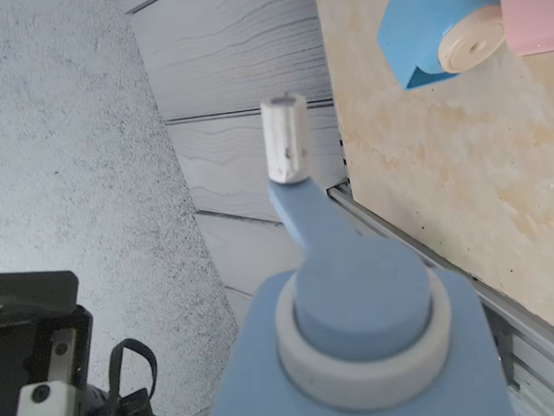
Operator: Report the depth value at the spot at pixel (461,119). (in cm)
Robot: It's roughly 31.7cm from the lens.
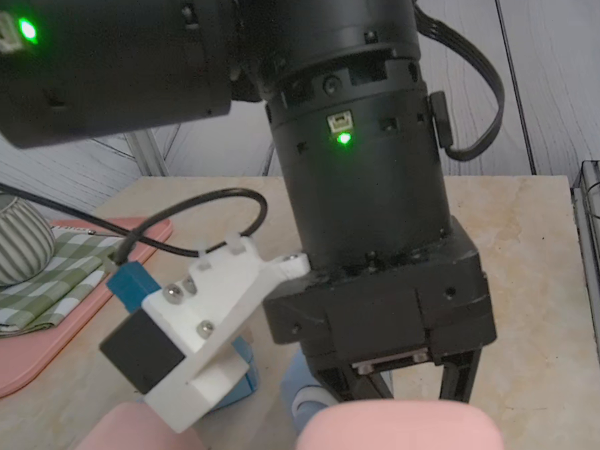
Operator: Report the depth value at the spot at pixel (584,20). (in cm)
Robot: It's roughly 53.0cm from the lens.
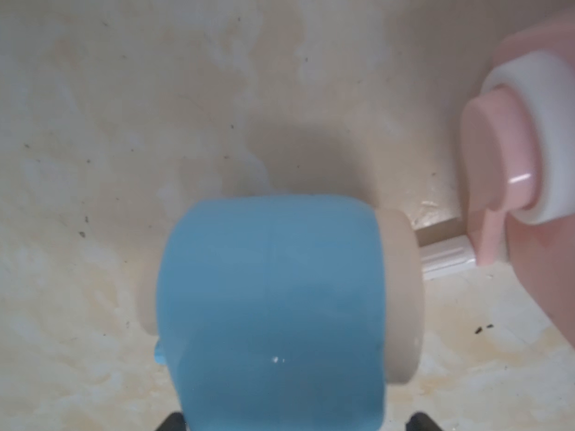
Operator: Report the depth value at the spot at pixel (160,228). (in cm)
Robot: It's roughly 12.2cm from the lens.
